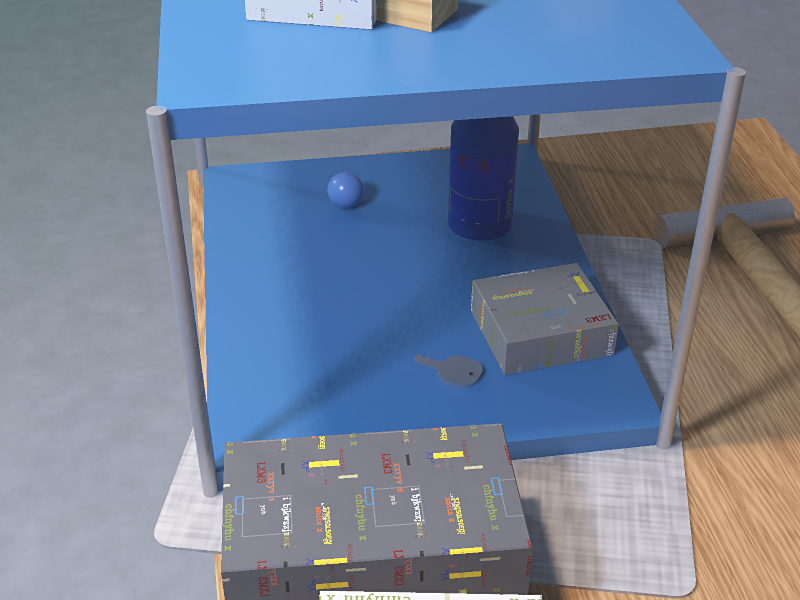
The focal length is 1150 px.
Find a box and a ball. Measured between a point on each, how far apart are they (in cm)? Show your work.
Box: pixel (543, 318), depth ≈ 77.1 cm
Ball: pixel (345, 189), depth ≈ 91.1 cm
Offset across the image ≈ 17.2 cm
Depth offset = 91.1 − 77.1 = 14.0 cm
Distance = √(offset across the image² + depth offset²) = √(17.2² + 14.0²) = 22.2 cm
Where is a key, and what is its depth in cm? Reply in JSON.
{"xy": [454, 370], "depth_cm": 76.7}
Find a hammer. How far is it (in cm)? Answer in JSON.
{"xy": [745, 246], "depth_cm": 88.1}
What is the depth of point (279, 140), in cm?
273.8
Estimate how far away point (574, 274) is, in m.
0.810
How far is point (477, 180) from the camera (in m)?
0.862
